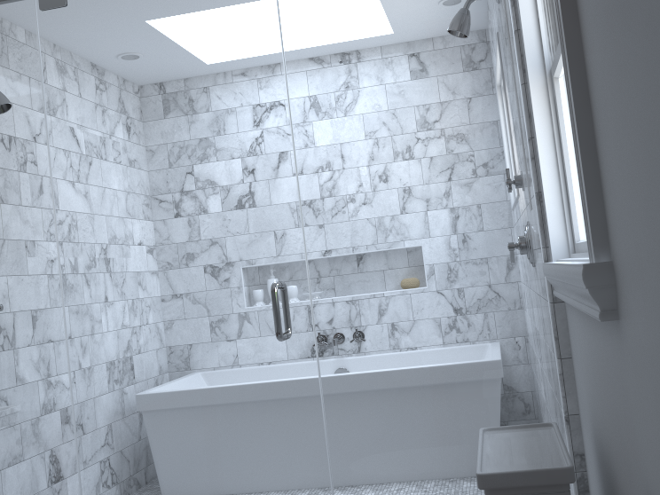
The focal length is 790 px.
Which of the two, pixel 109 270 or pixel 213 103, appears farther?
pixel 213 103

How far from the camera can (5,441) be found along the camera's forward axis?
517 cm

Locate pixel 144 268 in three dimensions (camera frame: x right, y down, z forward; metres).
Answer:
(-1.55, 0.17, 6.65)

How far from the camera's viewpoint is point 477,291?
6.51 metres

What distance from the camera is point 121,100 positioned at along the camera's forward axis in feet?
24.0

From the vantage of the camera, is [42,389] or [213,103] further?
[213,103]

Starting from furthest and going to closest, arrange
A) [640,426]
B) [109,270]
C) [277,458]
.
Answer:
[109,270] → [277,458] → [640,426]

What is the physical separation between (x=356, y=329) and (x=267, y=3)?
339 cm

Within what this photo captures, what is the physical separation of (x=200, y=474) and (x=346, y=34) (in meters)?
4.18

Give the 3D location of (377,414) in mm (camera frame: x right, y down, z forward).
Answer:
(325, 1139, 5383)

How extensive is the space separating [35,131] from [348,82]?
9.11 feet

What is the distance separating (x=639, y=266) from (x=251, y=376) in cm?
540

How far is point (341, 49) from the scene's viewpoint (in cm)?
744

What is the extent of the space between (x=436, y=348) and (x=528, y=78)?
430 cm

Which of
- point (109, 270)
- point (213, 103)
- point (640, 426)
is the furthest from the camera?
point (213, 103)

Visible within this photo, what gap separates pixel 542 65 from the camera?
217cm

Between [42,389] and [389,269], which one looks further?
[389,269]

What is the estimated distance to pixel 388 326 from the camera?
20.8 feet

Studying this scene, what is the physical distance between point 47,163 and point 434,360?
3.47 metres

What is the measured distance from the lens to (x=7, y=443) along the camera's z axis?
17.0 feet

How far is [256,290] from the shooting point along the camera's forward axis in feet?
21.5

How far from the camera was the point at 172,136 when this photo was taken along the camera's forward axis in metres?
7.32

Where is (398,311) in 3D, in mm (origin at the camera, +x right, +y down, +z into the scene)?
(560, 522, 6388)
